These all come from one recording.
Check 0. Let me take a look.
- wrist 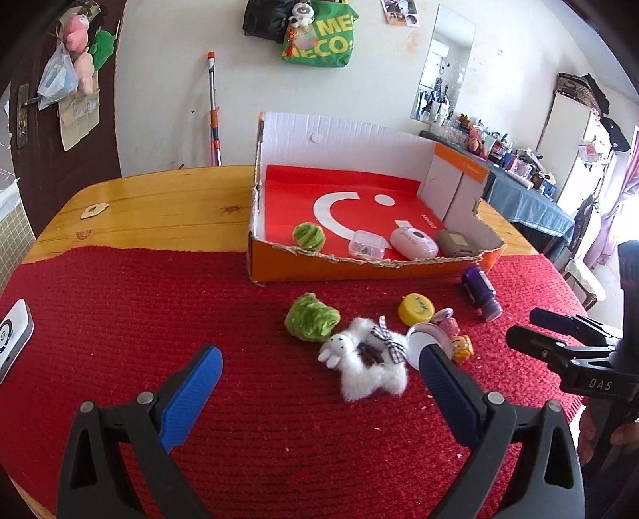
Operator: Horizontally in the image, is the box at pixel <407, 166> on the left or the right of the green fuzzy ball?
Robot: right
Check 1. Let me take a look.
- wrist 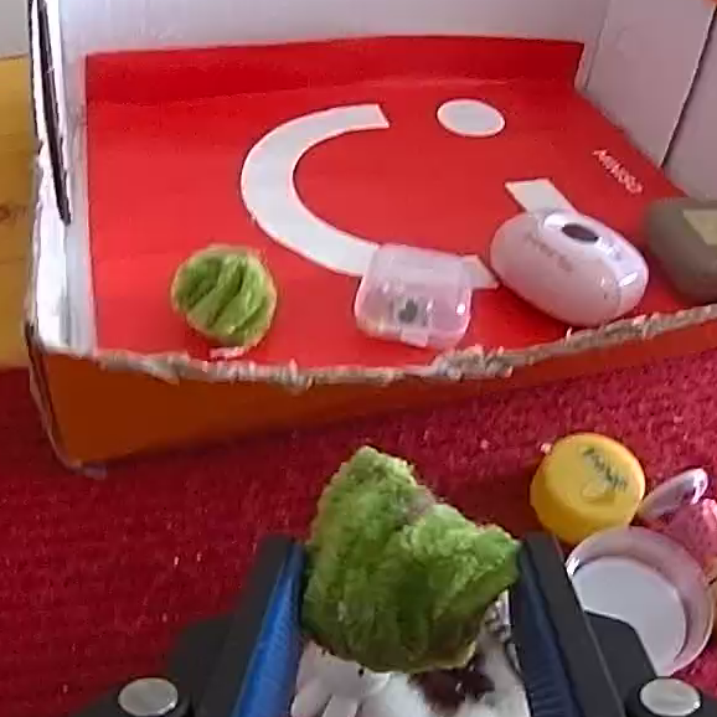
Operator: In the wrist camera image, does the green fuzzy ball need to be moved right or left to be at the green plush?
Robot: right
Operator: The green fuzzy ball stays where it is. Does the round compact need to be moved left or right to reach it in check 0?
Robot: left
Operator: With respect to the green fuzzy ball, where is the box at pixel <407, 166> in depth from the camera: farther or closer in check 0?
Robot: farther
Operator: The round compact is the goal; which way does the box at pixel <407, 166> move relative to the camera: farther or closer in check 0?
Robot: closer
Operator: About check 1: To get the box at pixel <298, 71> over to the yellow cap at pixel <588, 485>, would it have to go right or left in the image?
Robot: right
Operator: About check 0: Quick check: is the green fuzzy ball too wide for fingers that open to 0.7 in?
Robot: yes
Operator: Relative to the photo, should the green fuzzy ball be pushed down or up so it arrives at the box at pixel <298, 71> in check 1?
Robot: up
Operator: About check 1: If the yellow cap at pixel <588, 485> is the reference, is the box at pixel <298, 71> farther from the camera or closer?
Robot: farther
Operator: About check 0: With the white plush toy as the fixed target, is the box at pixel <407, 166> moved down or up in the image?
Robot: down
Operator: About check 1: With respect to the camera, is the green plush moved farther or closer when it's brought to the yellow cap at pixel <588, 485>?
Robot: farther
